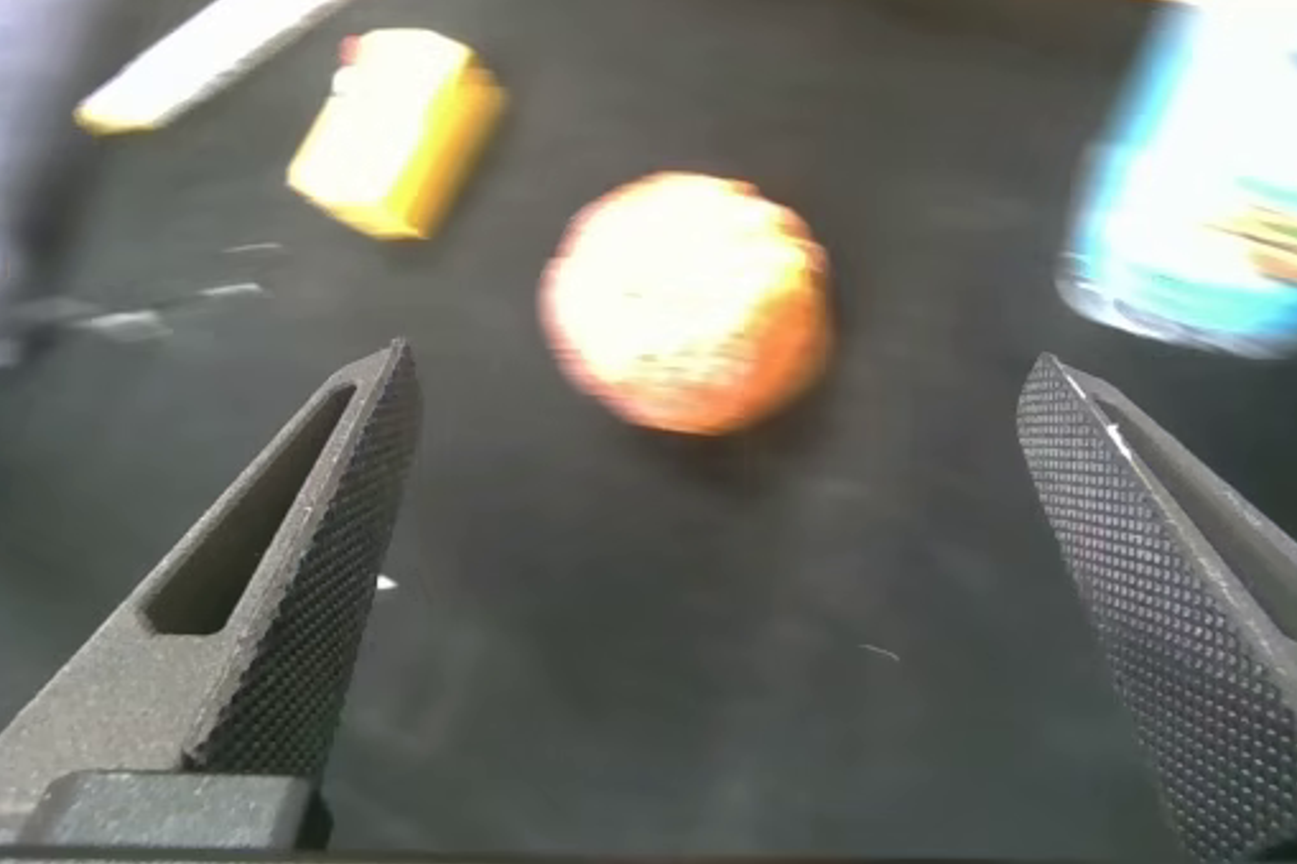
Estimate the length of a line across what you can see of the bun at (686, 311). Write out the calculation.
Actual size ≈ 7.7 cm
Opposite edges: (686, 174), (686, 432)
Size in the image = 432 − 174 = 258 px
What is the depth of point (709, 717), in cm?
24.8
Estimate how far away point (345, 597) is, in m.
0.097
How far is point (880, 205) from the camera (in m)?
0.265
